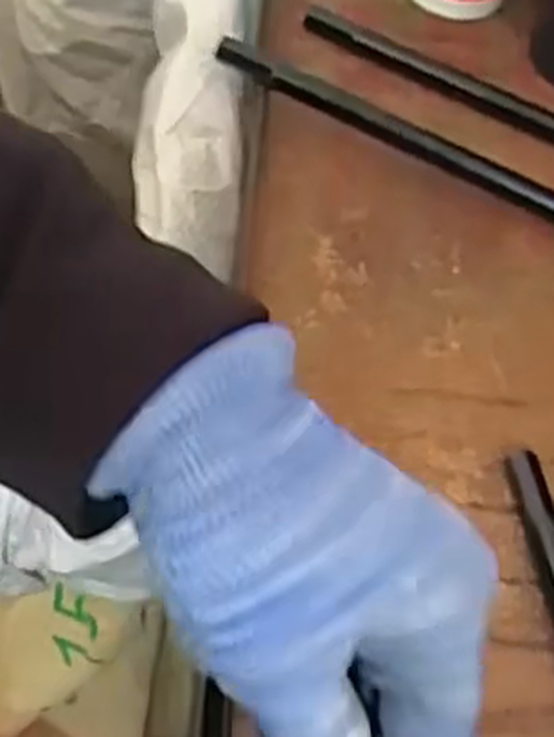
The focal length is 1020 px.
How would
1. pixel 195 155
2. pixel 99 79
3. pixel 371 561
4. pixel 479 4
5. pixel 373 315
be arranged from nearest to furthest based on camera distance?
1. pixel 371 561
2. pixel 373 315
3. pixel 195 155
4. pixel 479 4
5. pixel 99 79

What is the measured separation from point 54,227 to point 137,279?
0.86 inches

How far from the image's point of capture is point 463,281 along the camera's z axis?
0.44 metres

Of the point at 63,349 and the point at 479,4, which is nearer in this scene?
the point at 63,349

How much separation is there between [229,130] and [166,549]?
299 mm

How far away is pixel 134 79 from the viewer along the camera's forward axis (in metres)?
0.60

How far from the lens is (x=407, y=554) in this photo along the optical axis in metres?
0.22

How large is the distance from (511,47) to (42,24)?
0.25m

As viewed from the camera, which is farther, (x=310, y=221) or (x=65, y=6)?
(x=65, y=6)

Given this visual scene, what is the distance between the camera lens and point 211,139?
18.96 inches

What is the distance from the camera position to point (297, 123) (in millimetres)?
467

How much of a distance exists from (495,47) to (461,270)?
152mm

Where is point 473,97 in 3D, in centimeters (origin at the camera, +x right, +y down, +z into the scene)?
(9.3, -12.8, 50.0)

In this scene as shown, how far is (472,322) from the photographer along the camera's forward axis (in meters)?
0.42

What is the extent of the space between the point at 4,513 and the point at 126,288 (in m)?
0.22

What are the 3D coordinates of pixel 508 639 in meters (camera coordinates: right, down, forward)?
(0.078, 0.092, 0.348)

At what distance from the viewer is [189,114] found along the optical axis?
483 mm

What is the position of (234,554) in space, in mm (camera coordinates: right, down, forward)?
(-9, 39, 213)

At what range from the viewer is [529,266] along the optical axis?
442mm

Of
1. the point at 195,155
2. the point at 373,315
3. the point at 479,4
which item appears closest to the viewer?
the point at 373,315

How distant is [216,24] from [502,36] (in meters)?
0.15

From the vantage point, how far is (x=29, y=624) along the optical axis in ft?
1.70

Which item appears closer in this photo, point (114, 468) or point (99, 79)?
point (114, 468)
